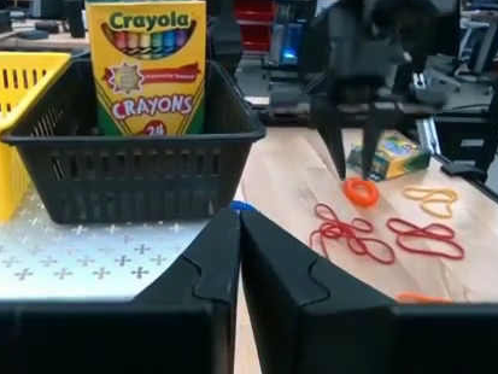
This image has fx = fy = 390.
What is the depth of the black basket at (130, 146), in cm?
16.5
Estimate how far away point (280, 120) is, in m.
0.726
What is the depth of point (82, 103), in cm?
28.8
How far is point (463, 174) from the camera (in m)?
0.579
